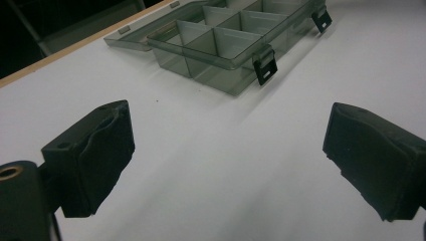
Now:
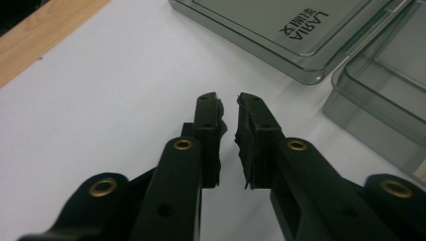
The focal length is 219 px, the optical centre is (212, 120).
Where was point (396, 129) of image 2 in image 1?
[160, 48]
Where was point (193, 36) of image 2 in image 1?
[115, 54]
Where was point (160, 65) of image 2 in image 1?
[96, 65]
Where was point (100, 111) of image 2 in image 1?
[60, 83]
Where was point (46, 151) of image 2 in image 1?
[26, 100]
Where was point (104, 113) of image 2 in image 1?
[62, 83]
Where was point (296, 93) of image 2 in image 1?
[153, 64]
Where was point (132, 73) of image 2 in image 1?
[81, 69]
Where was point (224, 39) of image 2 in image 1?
[129, 53]
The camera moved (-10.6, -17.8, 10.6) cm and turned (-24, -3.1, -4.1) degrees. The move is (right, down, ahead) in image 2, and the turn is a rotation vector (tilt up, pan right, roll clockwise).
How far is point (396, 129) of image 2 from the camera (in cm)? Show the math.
Match in image 1: (160, 48)
Lens distortion: small
Corrected for the turn = (160, 48) rotated by (24, 3.1, 4.1) degrees = (170, -81)
Parallax in x = 170 − 396 = -226 px
Pixels from centre = 170 − 212 = -42 px
Depth = (focal length × move right − pixels from centre × move ahead) / parallax = (219 × (-10.6) − (-42) × 10.6) / (-226) = (-2321.4 − (-445.2)) / (-226) = -1876.2 / (-226) = 8.3 cm
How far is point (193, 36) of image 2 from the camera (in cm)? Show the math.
Match in image 1: (115, 54)
Lens distortion: small
Corrected for the turn = (115, 54) rotated by (24, 3.1, 4.1) degrees = (115, -74)
Parallax in y = -74 − 36 = -110 px
Pixels from centre = -74 − 120 = -194 px
Depth = (focal length × move down − pixels from centre × move ahead) / parallax = (219 × (-17.8) − (-194) × 10.6) / (-110) = (-3898.2 − (-2056.4)) / (-110) = -1841.8 / (-110) = 16.7 cm
